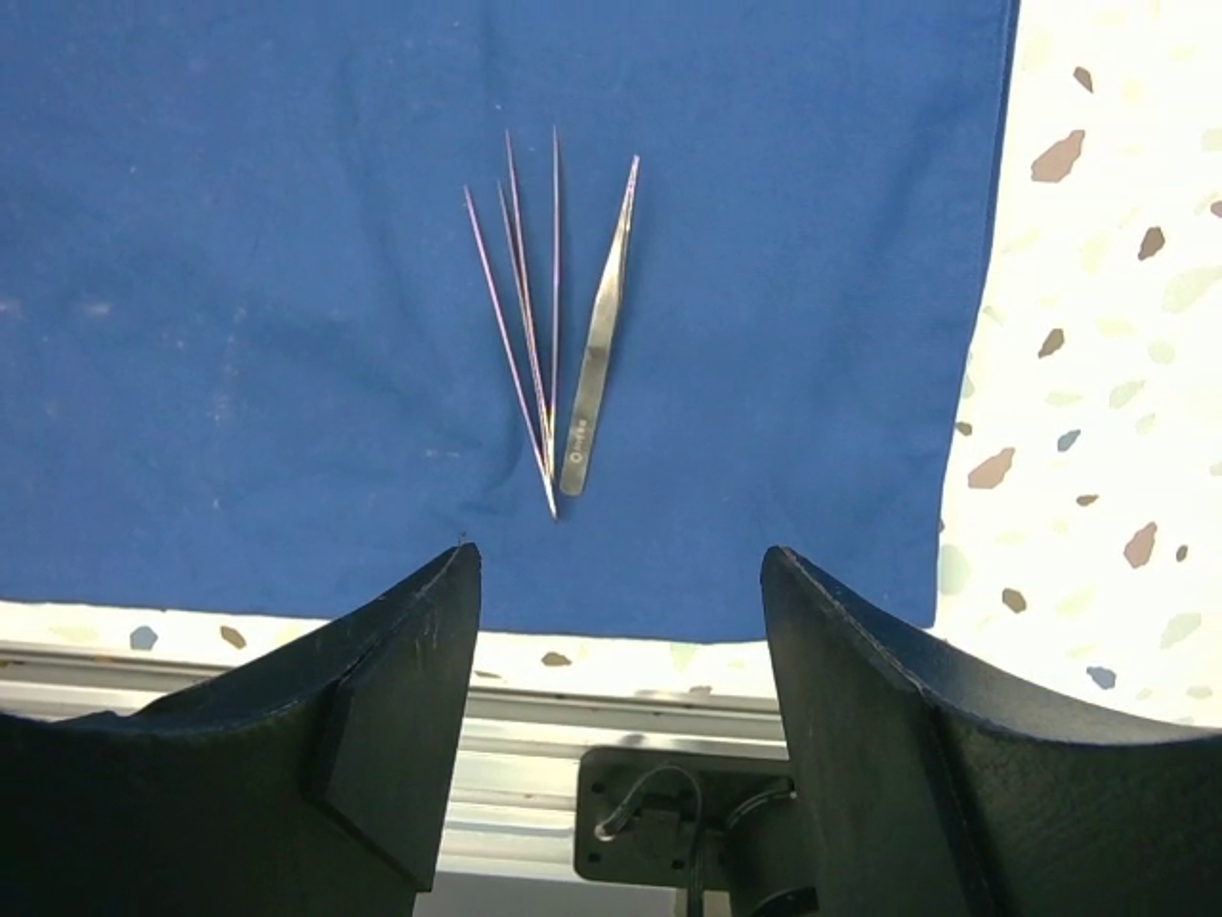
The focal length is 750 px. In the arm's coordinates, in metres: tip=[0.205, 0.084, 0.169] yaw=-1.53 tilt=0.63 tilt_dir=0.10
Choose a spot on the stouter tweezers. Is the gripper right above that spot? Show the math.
Stouter tweezers: pixel (592, 383)
Where the gripper would land: (640, 420)
Error right in the picture ≈ -0.018 m
Error up in the picture ≈ 0.016 m
Picture right, in the arm's axes = (cos(yaw), sin(yaw)) = (cos(-1.53), sin(-1.53)) = (0.041, -0.999)
Picture up, in the arm's axes = (-sin(yaw), cos(yaw)) = (0.999, 0.041)
Move = error right × picture right + error up × picture up = -0.018 × (0.041, -0.999) + 0.016 × (0.999, 0.041) = (0.015, 0.019) m
Goal = tip + move = (0.205, 0.084) + (0.015, 0.019) = (0.220, 0.103) m
Distance to move = √(0.015² + 0.019²) = 0.024 m
Lined up (within 0.02 m)? 0.024 ≥ 0.02, so no
